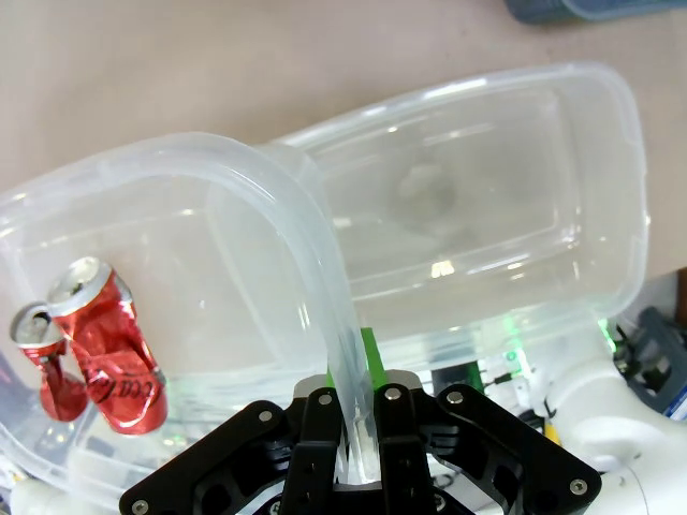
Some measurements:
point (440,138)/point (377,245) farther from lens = point (377,245)
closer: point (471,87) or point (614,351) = point (471,87)
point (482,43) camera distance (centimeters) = 28.3
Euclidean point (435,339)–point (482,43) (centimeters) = 30.5
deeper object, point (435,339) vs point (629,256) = point (435,339)
